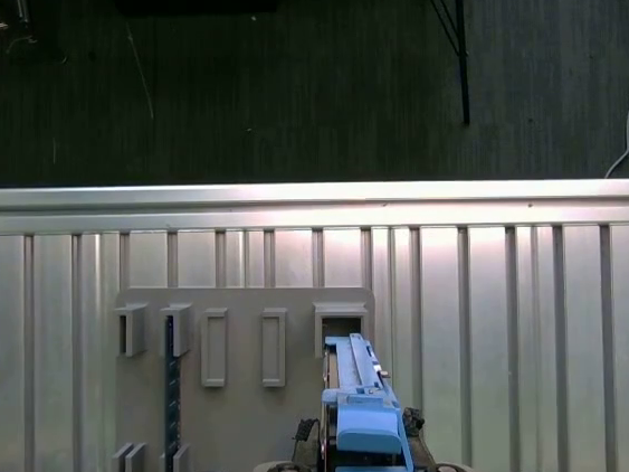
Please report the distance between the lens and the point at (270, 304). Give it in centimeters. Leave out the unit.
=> 34.9
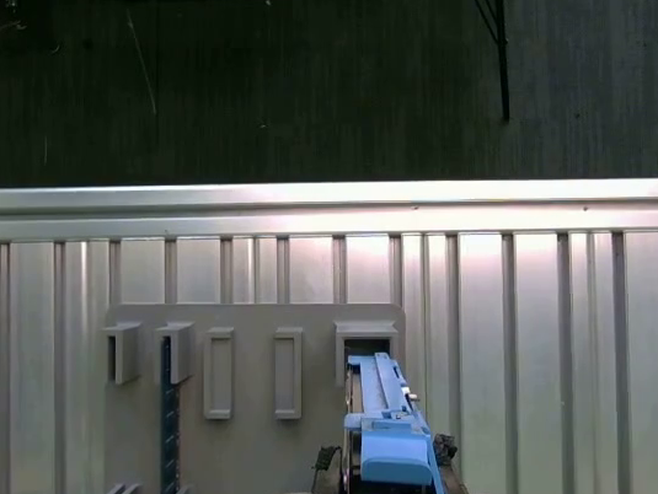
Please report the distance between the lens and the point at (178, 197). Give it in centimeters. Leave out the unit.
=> 34.6
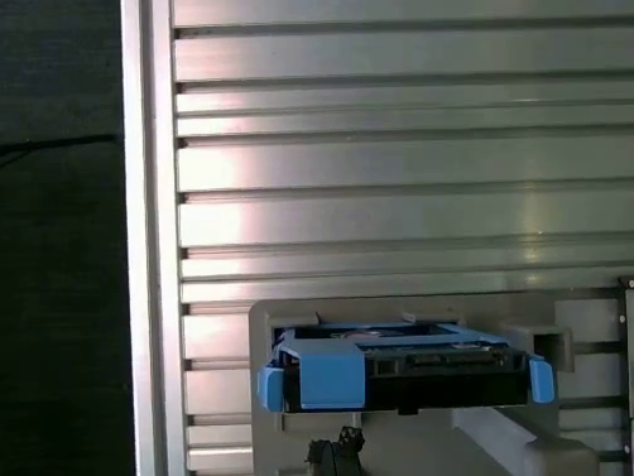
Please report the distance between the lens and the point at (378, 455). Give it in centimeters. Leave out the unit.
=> 34.3
